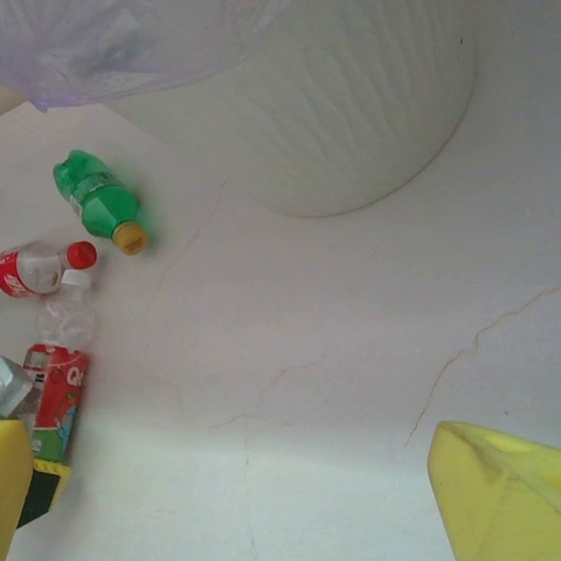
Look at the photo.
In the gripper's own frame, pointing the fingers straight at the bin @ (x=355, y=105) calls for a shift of 6.8 cm right and 4.6 cm up.
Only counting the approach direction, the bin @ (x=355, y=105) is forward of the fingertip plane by 19.6 cm.
